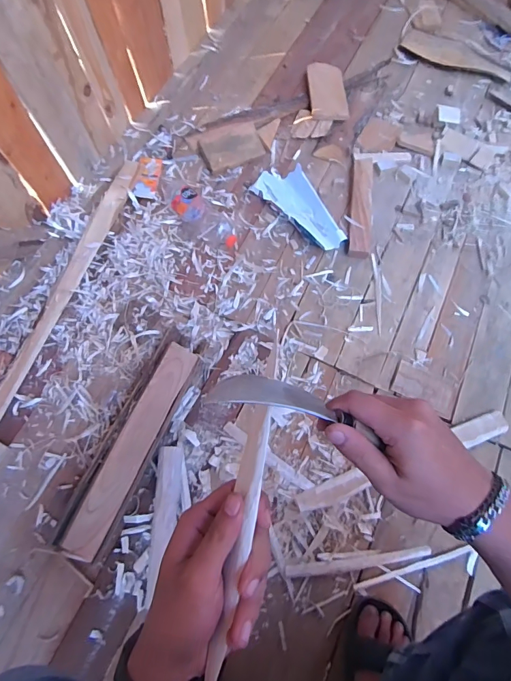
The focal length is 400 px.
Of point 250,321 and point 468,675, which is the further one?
point 250,321

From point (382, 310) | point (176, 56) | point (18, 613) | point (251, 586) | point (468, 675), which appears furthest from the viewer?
point (176, 56)

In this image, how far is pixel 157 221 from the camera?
92.9 cm

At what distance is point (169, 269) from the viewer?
0.891 m

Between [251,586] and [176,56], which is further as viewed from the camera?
[176,56]

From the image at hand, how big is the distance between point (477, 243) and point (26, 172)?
1002mm

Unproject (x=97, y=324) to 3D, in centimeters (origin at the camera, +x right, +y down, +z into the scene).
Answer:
(-32.8, -3.3, 82.3)

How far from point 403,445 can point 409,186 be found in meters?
0.912

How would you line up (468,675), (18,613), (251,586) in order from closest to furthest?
1. (251,586)
2. (468,675)
3. (18,613)

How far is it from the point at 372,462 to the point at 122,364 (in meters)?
0.628

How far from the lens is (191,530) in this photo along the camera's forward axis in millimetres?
276

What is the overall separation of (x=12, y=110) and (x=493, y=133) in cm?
114.3

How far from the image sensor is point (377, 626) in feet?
2.090

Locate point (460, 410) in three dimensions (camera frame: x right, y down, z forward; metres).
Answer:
(0.414, 0.143, 0.805)

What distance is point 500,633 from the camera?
1.129ft

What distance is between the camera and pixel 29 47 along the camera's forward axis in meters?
0.683

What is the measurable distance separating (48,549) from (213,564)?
0.584 metres

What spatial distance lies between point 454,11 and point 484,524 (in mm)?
1585

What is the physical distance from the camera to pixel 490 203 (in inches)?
39.06

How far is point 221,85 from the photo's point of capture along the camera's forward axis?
1110 millimetres

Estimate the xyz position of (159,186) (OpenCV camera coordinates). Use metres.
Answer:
(-0.232, -0.371, 0.957)

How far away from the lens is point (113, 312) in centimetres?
83.4
